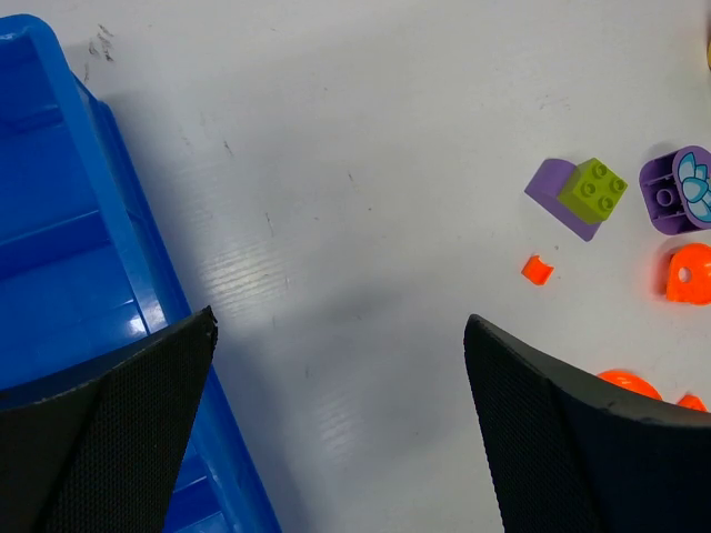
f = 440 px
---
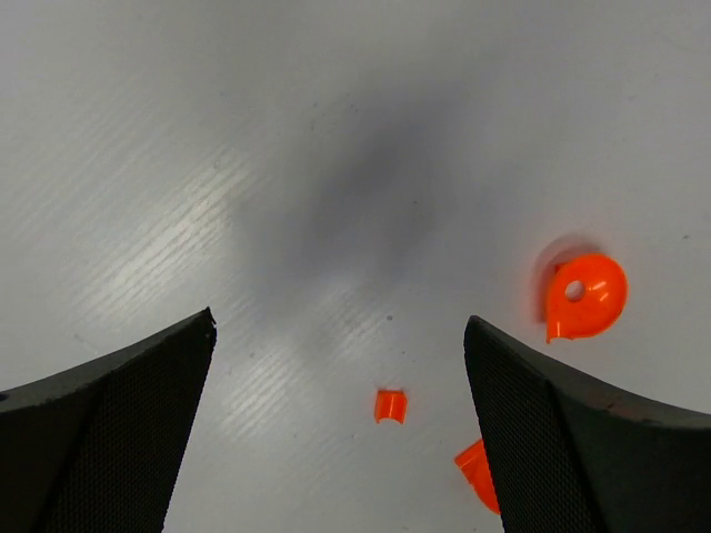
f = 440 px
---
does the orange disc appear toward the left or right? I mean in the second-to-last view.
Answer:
Right.
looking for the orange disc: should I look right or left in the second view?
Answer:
Right.
